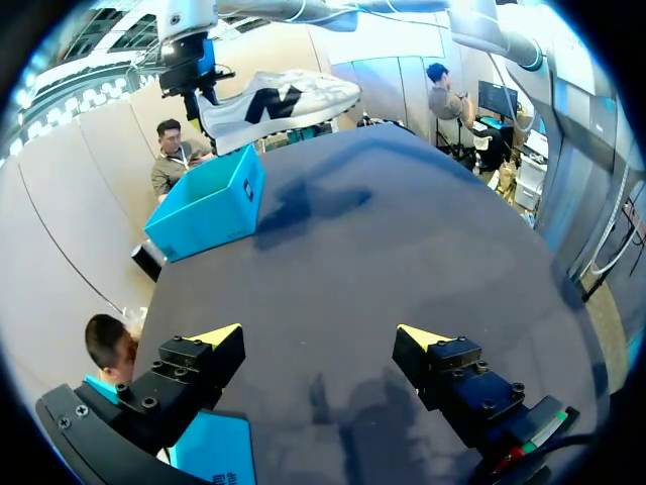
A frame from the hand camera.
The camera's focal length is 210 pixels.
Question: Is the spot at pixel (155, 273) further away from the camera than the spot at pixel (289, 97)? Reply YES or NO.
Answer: YES.

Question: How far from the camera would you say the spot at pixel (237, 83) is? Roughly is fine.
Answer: The depth of the spot at pixel (237, 83) is 1.7 m.

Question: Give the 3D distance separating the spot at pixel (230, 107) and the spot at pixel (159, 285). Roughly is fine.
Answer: The direct distance between the spot at pixel (230, 107) and the spot at pixel (159, 285) works out to 0.5 m.

